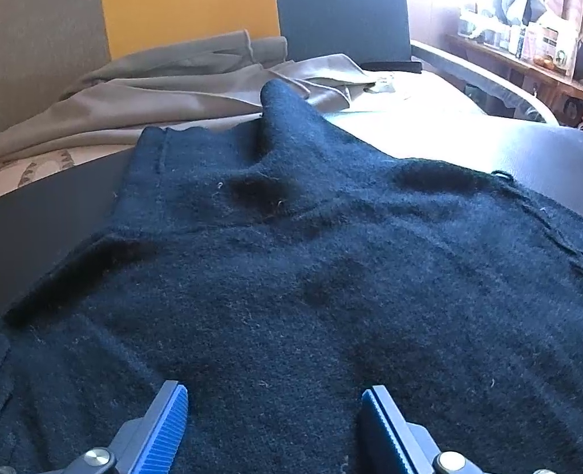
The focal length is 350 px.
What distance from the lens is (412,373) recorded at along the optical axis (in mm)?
108

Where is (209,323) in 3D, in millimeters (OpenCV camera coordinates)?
(-30, 31, 123)

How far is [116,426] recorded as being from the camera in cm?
9.2

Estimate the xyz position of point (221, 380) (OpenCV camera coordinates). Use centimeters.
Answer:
(-2.3, 4.7, 10.8)

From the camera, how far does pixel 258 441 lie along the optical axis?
0.304 feet

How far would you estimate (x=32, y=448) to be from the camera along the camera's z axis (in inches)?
3.20

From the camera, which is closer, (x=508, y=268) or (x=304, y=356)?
(x=304, y=356)

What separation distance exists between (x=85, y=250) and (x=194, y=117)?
0.44 m

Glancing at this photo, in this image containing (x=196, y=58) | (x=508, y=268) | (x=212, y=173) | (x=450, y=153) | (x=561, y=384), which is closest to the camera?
(x=561, y=384)

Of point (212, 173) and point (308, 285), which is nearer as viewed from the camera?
point (308, 285)

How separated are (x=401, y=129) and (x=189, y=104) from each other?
0.37 metres

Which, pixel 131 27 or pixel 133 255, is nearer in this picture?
pixel 133 255

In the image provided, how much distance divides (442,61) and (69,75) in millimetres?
902

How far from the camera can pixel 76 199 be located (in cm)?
22.6

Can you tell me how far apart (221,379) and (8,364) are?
0.323 feet

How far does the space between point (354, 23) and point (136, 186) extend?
81.8 centimetres

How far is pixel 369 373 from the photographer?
0.11m

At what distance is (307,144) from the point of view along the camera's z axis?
0.21 m

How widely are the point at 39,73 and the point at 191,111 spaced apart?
46.6 centimetres

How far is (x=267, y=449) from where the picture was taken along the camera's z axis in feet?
0.30

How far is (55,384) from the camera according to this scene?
0.337 feet

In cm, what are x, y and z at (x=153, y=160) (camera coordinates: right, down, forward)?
(-9.1, -5.4, 22.0)

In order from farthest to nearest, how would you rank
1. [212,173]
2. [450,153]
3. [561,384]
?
[450,153] → [212,173] → [561,384]
